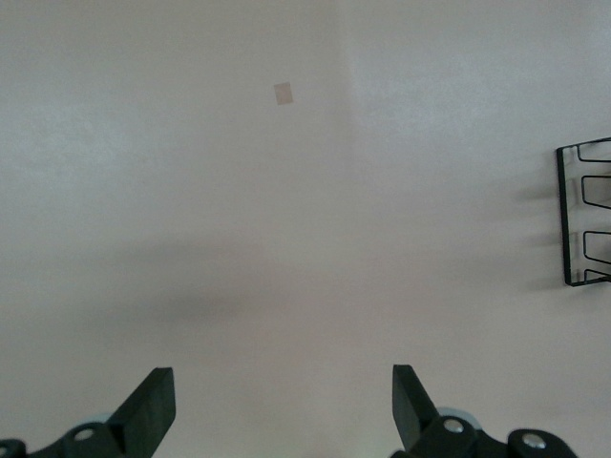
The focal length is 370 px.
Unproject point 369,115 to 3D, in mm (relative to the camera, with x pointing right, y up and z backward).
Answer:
(92, 176, -553)

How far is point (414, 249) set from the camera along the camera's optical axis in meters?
0.590

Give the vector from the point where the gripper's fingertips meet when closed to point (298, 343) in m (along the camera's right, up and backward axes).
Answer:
(-0.006, -0.120, -0.449)

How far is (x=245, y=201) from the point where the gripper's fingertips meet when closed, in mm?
431

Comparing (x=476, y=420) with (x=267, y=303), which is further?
(x=476, y=420)

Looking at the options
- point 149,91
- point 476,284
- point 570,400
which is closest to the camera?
point 149,91

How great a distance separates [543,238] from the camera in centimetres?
59.0

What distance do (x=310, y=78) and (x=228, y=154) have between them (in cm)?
16.5

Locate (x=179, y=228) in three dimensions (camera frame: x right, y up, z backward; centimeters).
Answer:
(-20.2, 0.7, -57.8)

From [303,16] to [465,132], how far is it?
294mm

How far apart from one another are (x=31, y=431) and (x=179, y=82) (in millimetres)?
638

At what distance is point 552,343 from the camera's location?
24.47 inches

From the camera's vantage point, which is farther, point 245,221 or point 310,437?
point 310,437

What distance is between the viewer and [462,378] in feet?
2.063

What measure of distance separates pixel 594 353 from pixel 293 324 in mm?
515

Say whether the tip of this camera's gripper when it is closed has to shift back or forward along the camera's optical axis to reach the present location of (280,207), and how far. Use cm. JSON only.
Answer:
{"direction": "forward", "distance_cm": 41.0}

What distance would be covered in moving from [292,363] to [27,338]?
43.9 centimetres

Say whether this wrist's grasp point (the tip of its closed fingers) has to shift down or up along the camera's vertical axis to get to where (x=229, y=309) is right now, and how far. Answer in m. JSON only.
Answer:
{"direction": "down", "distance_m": 0.062}

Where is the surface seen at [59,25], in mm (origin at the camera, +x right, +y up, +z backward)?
(-355, 297, -524)

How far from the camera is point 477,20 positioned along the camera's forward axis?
53.3 cm

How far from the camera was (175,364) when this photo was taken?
0.616 m

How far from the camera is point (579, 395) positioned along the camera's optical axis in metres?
0.639

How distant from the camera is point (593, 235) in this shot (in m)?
0.588

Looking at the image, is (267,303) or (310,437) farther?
(310,437)

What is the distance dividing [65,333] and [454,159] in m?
0.686

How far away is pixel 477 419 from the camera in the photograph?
0.643 meters

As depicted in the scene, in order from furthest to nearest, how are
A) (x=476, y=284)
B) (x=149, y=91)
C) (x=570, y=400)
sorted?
(x=570, y=400), (x=476, y=284), (x=149, y=91)
